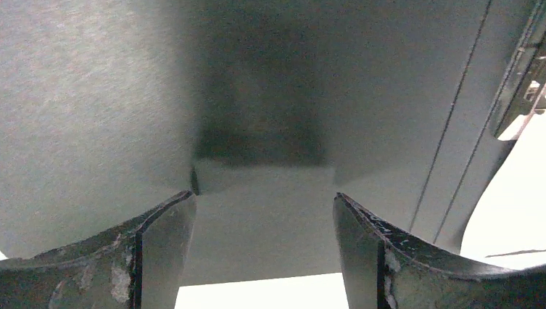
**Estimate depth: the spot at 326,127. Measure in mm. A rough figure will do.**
137

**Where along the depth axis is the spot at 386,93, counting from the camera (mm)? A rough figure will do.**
129

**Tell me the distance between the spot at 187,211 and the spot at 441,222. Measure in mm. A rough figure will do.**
148

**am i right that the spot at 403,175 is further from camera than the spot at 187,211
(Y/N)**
Y.

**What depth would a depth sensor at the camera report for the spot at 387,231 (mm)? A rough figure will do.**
96

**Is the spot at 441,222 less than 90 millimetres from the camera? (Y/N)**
N.

